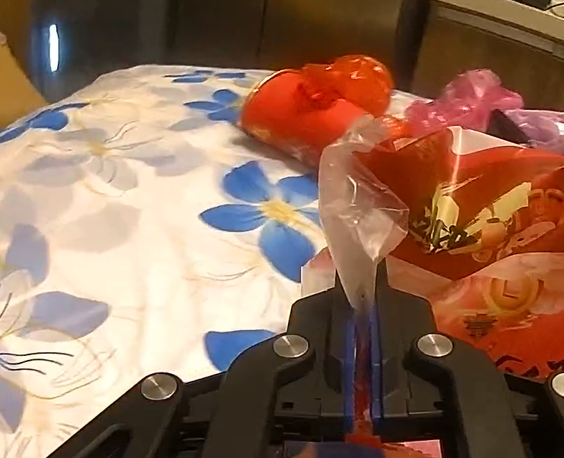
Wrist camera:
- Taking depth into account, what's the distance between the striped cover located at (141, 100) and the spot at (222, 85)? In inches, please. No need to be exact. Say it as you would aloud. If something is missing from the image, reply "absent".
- absent
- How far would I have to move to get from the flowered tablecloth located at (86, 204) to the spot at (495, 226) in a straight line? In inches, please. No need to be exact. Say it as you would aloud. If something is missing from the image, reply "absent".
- eight inches
